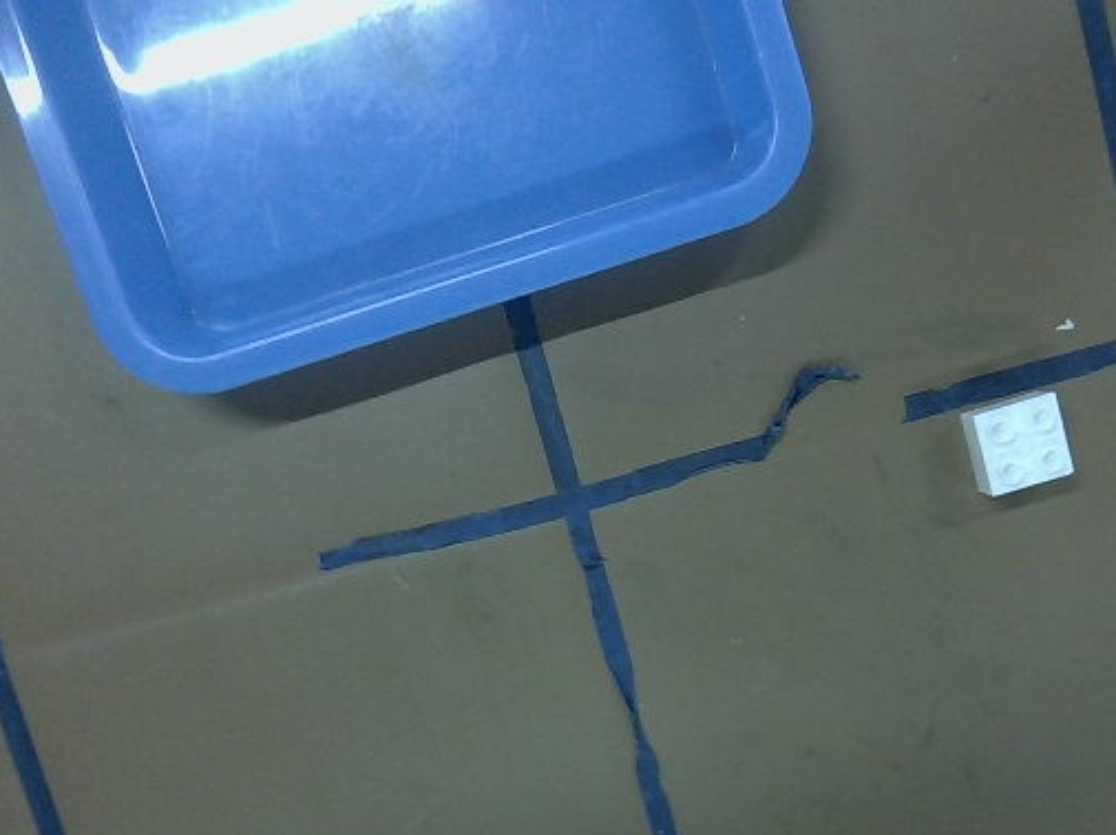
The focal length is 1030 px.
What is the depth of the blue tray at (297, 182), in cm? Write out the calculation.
Physical size ≈ 25.6 cm
Edges: (49, 195), (781, 195)
Apparent size = 781 - 49 = 732 px
Distance = focal length * physical size / apparent size = 1030 * 25.6 / 732 = 36.0 cm
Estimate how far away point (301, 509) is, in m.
0.402
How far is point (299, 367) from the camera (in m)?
0.396
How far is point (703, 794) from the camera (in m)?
0.420
